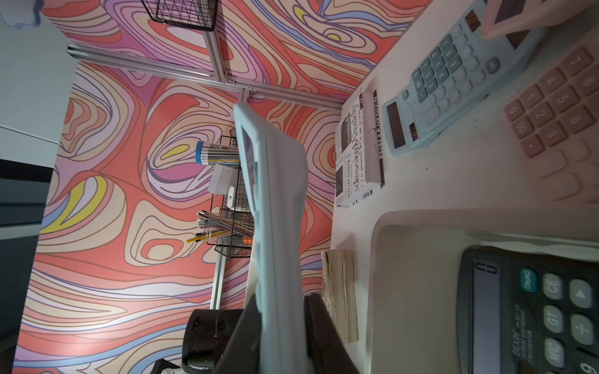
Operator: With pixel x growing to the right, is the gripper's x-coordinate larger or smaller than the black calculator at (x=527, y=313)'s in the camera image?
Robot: Smaller.
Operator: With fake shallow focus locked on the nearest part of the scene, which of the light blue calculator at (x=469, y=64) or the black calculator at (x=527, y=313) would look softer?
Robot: The light blue calculator.
